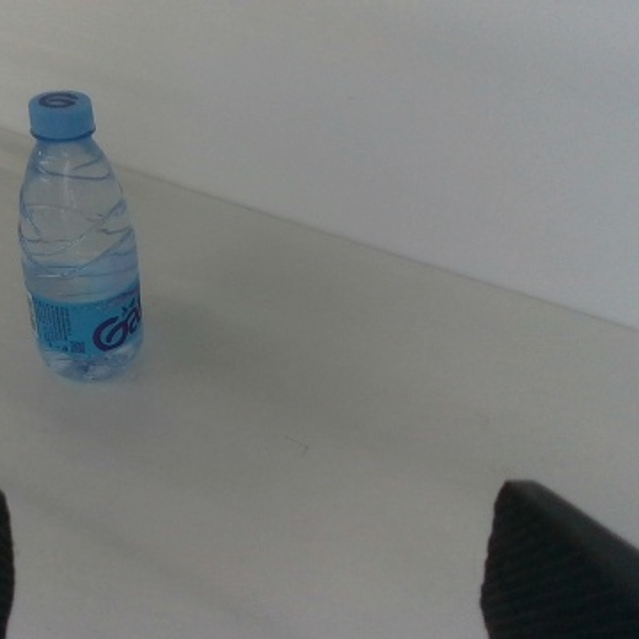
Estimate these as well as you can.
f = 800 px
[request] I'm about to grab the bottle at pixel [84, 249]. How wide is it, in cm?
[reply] around 6.0 cm
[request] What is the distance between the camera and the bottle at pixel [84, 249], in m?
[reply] around 0.420 m
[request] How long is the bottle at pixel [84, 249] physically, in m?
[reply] around 0.166 m
